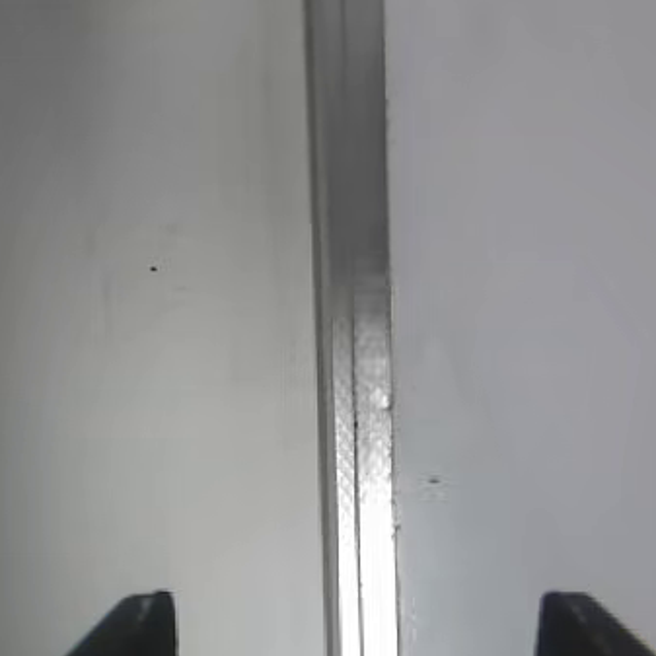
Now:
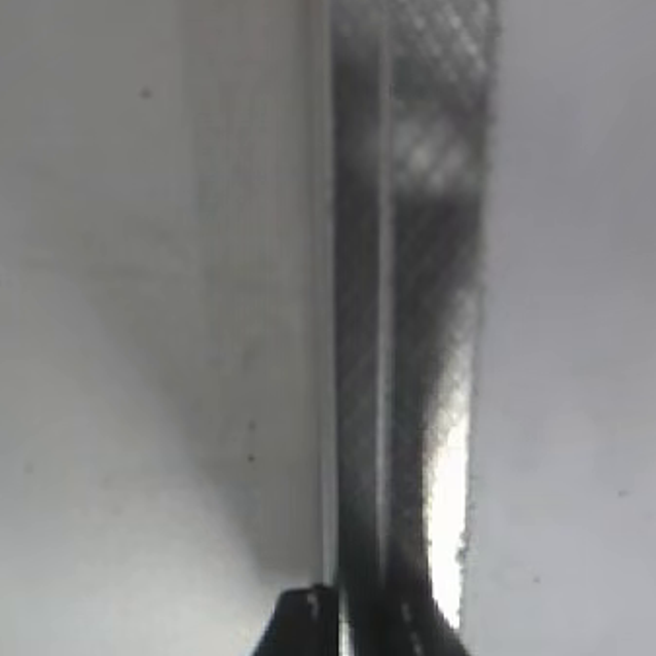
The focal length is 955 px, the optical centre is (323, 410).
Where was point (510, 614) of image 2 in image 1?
[379, 442]
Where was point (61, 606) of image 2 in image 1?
[189, 433]
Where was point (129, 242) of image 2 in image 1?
[226, 274]
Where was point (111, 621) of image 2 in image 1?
[209, 441]
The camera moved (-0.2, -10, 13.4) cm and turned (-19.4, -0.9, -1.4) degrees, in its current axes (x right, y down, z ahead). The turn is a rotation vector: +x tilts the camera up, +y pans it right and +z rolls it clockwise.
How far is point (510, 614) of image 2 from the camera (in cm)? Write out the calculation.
Match in image 1: (379, 442)
Lens distortion: small
Corrected for the turn = (379, 442) rotated by (19.4, 0.9, 1.4) degrees = (401, 111)
Parallax in y = 111 - 614 = -503 px
Pixels from centre = 111 - 410 = -299 px
Depth = (focal length * move down - pixels from centre * move ahead) / parallax = (955 * (-10) - (-299) * 13.4) / (-503) = (-9550 - (-4006.6)) / (-503) = -5543.4 / (-503) = 11.0 cm
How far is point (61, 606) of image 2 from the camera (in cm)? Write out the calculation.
Match in image 1: (189, 433)
Lens distortion: small
Corrected for the turn = (189, 433) rotated by (19.4, 0.9, 1.4) degrees = (201, 96)
Parallax in y = 96 - 606 = -510 px
Pixels from centre = 96 - 410 = -314 px
Depth = (focal length * move down - pixels from centre * move ahead) / parallax = (955 * (-10) - (-314) * 13.4) / (-510) = (-9550 - (-4207.6)) / (-510) = -5342.4 / (-510) = 10.5 cm
